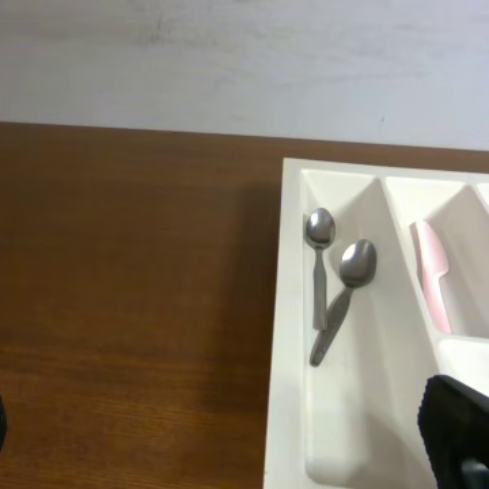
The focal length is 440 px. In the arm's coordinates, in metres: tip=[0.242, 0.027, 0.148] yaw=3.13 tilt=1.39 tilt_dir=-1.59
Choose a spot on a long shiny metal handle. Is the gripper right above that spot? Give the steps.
Long shiny metal handle: pixel (337, 313)
Where the gripper would land: below the picture
Offset right in the picture ≈ 0.097 m
Offset up in the picture ≈ 0.184 m
Picture right, in the arm's axes = (cos(yaw), sin(yaw)) = (cos(3.13), sin(3.13)) = (-1.000, 0.012)
Picture up, in the arm's axes = (-sin(yaw), cos(yaw)) = (-0.012, -1.000)
Move = offset right × picture right + offset up × picture up = 0.097 × (-1.000, 0.012) + 0.184 × (-0.012, -1.000) = (-0.099, -0.183) m
Goal = tip + move = (0.242, 0.027) + (-0.099, -0.183) = (0.143, -0.156) m
Distance to move = √((-0.099)² + (-0.183)²) = 0.208 m
Lined up (within 0.02 m)? 0.208 ≥ 0.02, so no
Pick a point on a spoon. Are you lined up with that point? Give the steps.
Spoon: pixel (321, 223)
Where the gripper would land: below the picture
Offset right in the picture ≈ 0.101 m
Offset up in the picture ≈ 0.284 m
Picture right, in the arm's axes = (cos(yaw), sin(yaw)) = (cos(3.13), sin(3.13)) = (-1.000, 0.012)
Picture up, in the arm's axes = (-sin(yaw), cos(yaw)) = (-0.012, -1.000)
Move = offset right × picture right + offset up × picture up = 0.101 × (-1.000, 0.012) + 0.284 × (-0.012, -1.000) = (-0.104, -0.283) m
Goal = tip + move = (0.242, 0.027) + (-0.104, -0.283) = (0.138, -0.256) m
Distance to move = √((-0.104)² + (-0.283)²) = 0.302 m
Lined up (within 0.02 m)? 0.302 ≥ 0.02, so no
